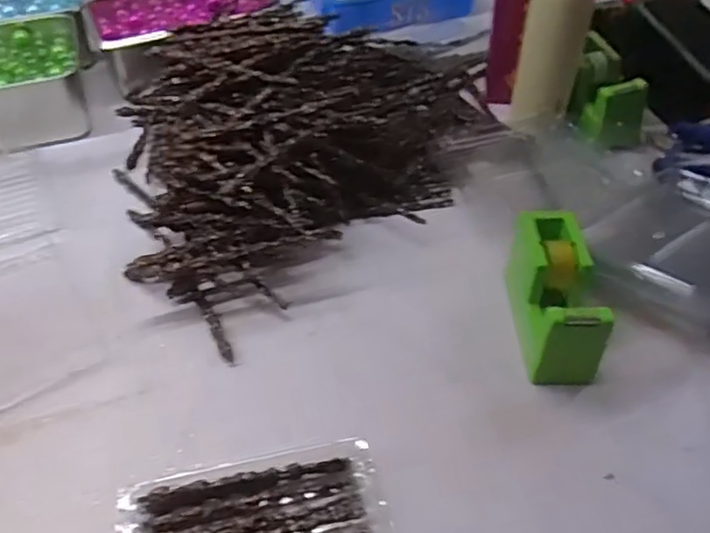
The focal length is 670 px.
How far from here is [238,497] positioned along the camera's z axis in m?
0.466

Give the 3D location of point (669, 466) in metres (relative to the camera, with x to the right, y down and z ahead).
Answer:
(0.224, 0.144, 0.498)

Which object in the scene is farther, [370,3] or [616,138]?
[370,3]

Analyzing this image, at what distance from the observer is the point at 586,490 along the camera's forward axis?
0.497 meters

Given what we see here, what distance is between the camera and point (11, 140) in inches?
30.46

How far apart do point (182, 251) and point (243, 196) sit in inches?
3.10

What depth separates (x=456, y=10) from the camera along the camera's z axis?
100.5 cm

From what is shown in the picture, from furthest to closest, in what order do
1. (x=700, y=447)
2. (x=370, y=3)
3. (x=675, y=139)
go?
(x=370, y=3)
(x=675, y=139)
(x=700, y=447)

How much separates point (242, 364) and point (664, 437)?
330mm

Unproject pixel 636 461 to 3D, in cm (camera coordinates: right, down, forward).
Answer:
(20.2, 14.1, 50.0)

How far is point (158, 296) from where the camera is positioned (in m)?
0.619

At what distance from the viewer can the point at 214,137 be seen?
2.015 feet

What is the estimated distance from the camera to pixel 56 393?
1.755ft

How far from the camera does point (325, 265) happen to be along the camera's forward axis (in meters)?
0.645

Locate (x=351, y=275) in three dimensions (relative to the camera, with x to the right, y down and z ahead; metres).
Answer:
(-0.005, 0.009, 0.639)

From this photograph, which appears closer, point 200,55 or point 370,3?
point 200,55

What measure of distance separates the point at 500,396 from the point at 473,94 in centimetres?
45.1

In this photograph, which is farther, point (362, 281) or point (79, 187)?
point (79, 187)

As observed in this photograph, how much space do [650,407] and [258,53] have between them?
1.555ft

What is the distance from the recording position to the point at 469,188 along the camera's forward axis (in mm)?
718

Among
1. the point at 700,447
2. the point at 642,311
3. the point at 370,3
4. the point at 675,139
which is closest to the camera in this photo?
the point at 700,447

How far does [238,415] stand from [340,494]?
0.109 m

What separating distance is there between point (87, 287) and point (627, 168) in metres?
0.553
